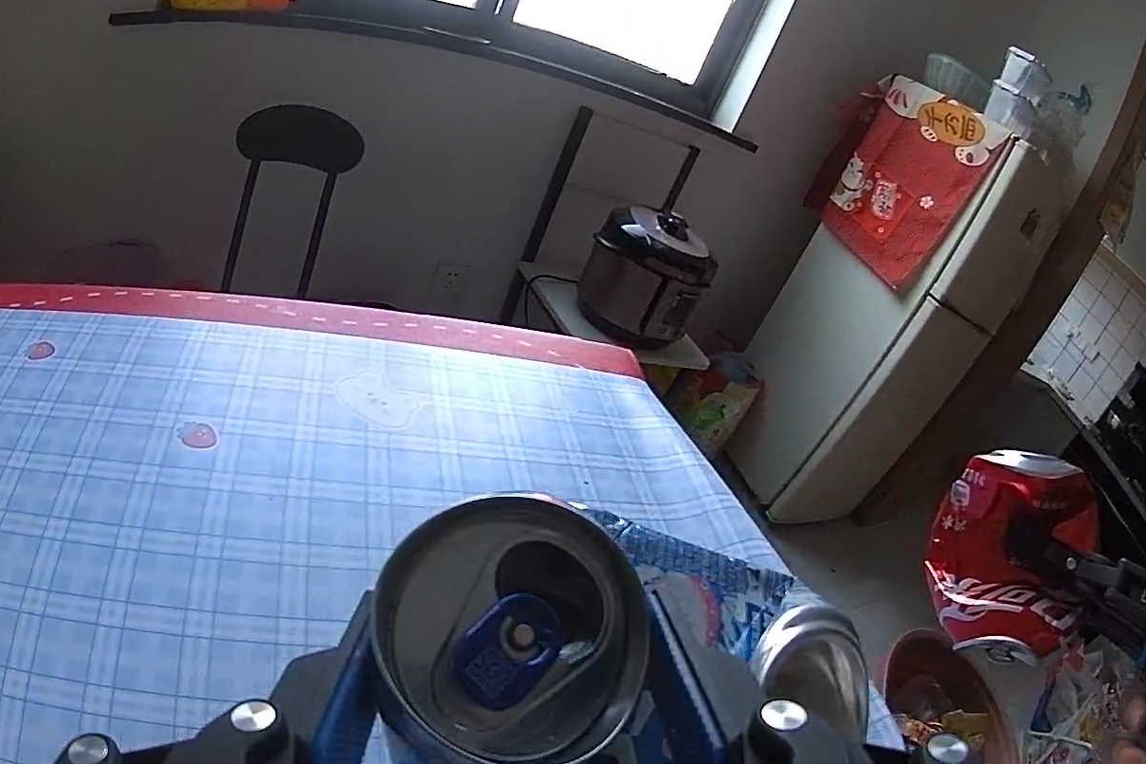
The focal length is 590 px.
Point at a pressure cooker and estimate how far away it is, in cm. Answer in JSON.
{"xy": [646, 274], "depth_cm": 114.2}
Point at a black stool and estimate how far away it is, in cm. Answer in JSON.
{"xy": [309, 137], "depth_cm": 87.1}
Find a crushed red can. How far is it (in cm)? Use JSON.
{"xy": [989, 604], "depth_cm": 20.3}
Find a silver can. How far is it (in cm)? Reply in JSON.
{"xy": [509, 616], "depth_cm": 9.7}
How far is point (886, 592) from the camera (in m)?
1.67
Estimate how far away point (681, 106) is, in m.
1.34
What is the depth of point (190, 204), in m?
1.02
